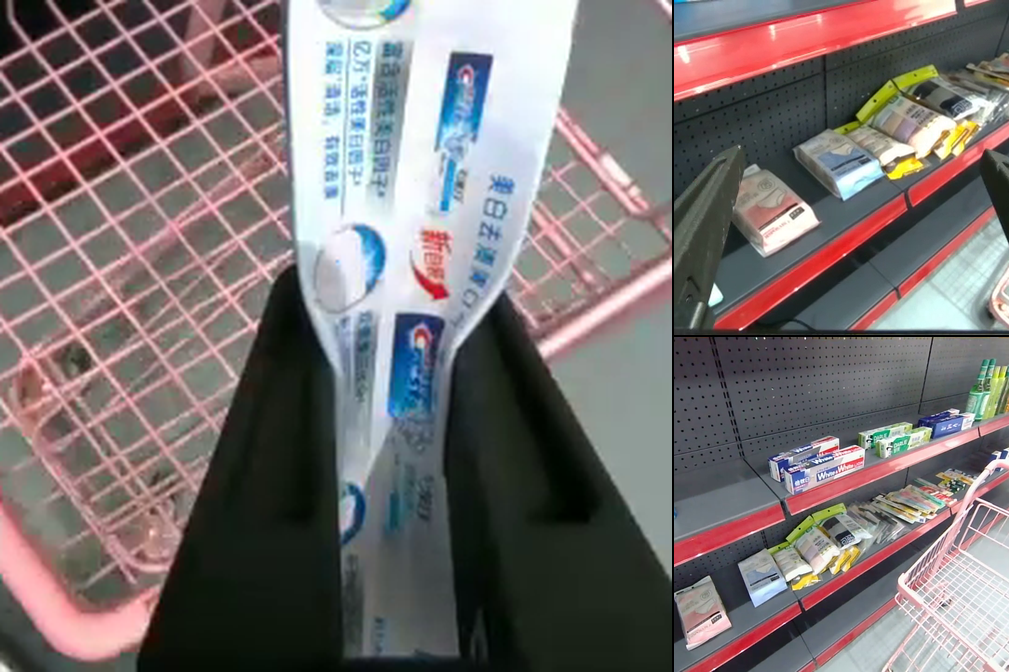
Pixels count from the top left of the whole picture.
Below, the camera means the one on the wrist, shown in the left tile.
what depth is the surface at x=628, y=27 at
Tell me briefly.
Close to 129.0 cm.
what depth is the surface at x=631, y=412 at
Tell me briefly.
Close to 108.5 cm.
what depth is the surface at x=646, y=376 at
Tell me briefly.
Close to 109.9 cm.
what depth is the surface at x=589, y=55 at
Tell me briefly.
Close to 125.7 cm.
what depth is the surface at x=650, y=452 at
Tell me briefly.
Close to 108.4 cm.
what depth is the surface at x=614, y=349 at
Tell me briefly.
Close to 109.0 cm.
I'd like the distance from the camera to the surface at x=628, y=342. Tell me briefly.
Somewhere near 109.8 cm.
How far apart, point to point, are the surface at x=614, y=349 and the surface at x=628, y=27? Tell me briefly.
approx 55.8 cm
